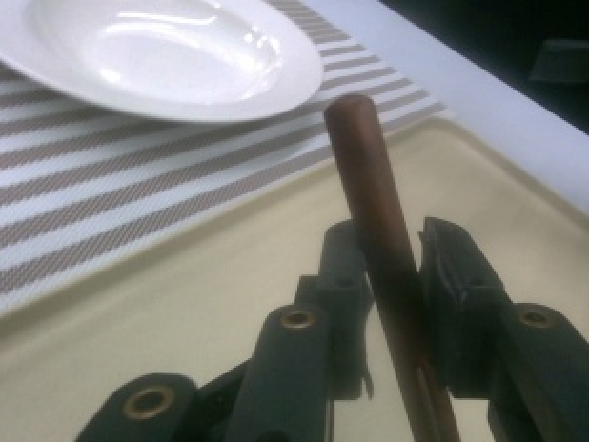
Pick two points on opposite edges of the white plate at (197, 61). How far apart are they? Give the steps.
Real span ≈ 19.0 cm
Edge pixels: (2, 60), (321, 60)
Apparent span = 321 − 2 = 319 px
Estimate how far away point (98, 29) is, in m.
0.287
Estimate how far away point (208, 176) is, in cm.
24.1
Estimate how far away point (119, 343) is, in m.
0.160
